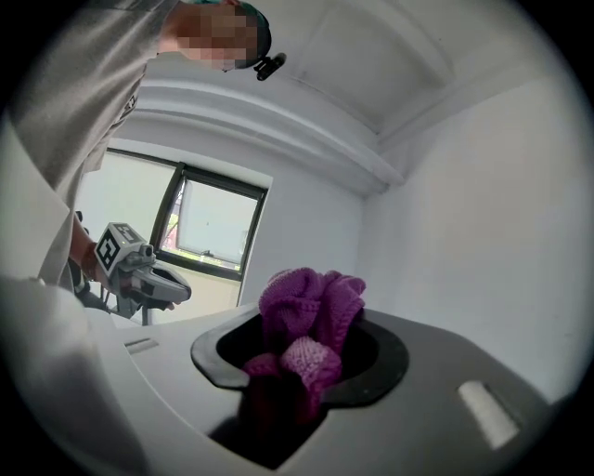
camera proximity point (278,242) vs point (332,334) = Point (332,334).
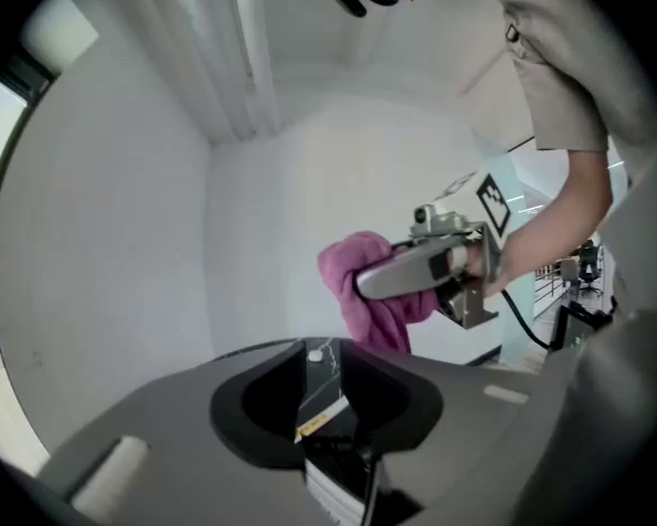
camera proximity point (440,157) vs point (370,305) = Point (370,305).
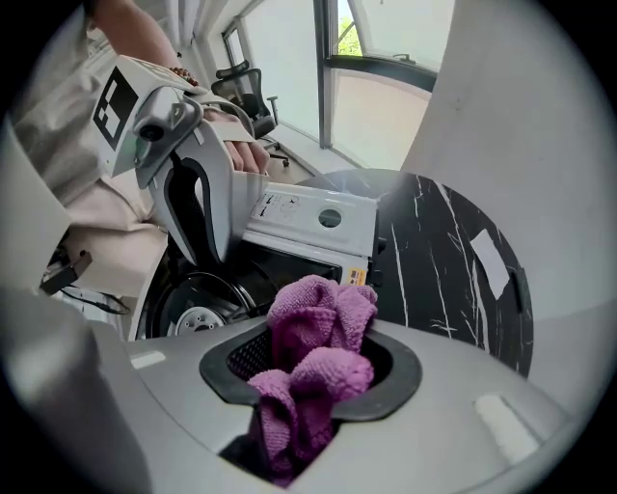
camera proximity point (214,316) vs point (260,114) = Point (214,316).
